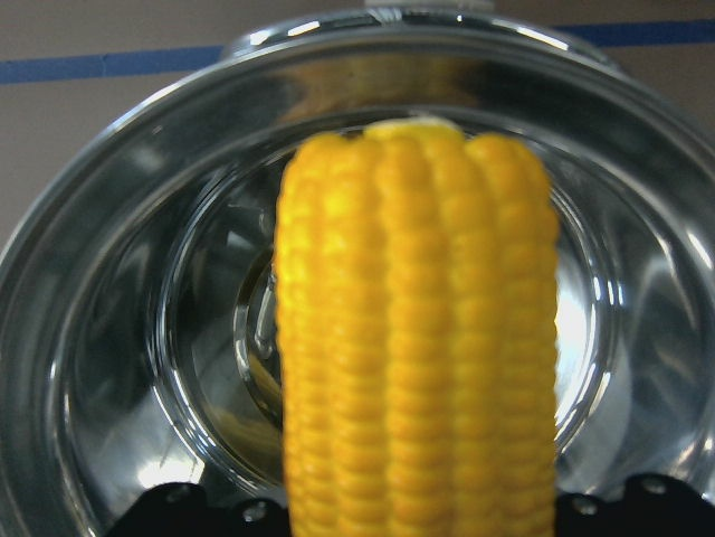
distance from fingertips to the corn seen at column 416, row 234 = 9.7 cm.
